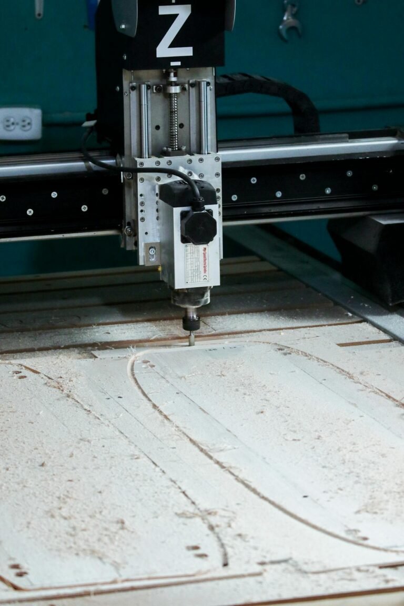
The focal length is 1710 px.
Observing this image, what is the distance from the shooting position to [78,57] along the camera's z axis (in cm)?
582

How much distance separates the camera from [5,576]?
247 cm

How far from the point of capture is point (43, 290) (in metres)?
4.98

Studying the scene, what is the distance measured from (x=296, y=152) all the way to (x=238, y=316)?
1.52ft

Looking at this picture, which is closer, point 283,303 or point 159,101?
point 159,101

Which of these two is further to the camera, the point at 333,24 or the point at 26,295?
the point at 333,24

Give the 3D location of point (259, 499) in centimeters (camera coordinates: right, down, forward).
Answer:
(10, 33, 287)

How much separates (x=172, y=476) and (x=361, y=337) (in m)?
1.36

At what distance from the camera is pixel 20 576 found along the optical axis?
8.09ft

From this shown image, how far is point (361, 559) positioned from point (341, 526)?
6.8 inches

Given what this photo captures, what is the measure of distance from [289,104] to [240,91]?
36 cm

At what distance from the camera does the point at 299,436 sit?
10.8 feet

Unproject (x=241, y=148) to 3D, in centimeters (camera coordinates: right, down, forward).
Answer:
(10, -40, 446)

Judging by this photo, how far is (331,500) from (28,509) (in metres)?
0.50

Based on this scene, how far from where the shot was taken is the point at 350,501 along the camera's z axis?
2852 millimetres

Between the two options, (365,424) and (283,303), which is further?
(283,303)

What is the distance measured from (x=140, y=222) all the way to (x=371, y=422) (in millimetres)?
824

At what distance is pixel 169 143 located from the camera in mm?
3913

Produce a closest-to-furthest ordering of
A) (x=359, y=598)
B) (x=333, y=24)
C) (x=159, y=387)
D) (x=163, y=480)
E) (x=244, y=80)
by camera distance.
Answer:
(x=359, y=598) → (x=163, y=480) → (x=159, y=387) → (x=244, y=80) → (x=333, y=24)

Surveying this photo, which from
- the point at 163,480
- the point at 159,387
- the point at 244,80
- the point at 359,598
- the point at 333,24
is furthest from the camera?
the point at 333,24

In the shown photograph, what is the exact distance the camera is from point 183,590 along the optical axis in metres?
2.41

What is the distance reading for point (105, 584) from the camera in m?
2.42

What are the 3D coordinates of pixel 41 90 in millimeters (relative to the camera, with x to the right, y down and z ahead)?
(-546, -725, 5839)
